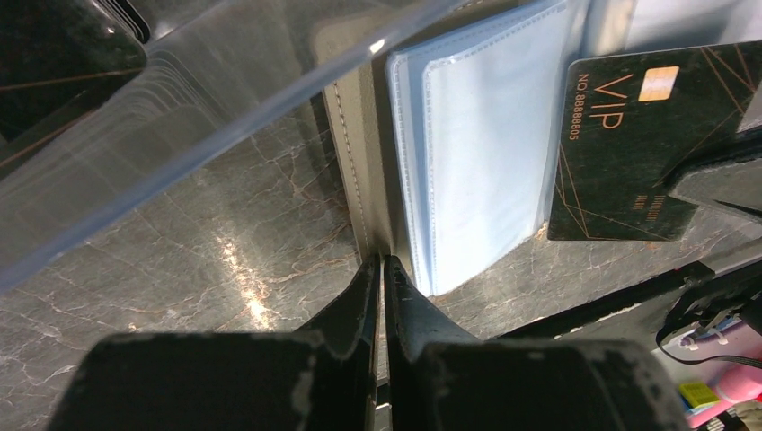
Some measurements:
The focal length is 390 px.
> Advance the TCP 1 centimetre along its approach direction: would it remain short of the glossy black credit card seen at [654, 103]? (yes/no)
Yes.
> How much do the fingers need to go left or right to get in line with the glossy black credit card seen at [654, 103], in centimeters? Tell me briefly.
Close to 8.5 centimetres right.
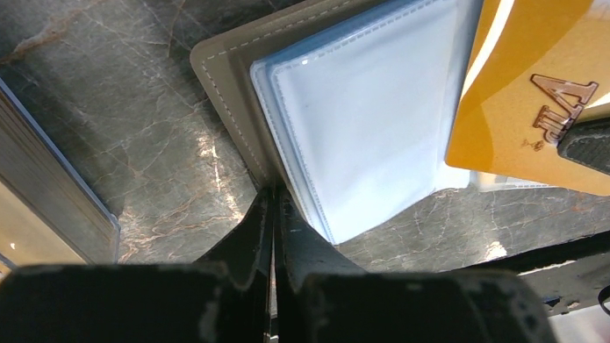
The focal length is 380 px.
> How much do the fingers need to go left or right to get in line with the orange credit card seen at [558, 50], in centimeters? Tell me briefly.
Close to 7.6 centimetres right.
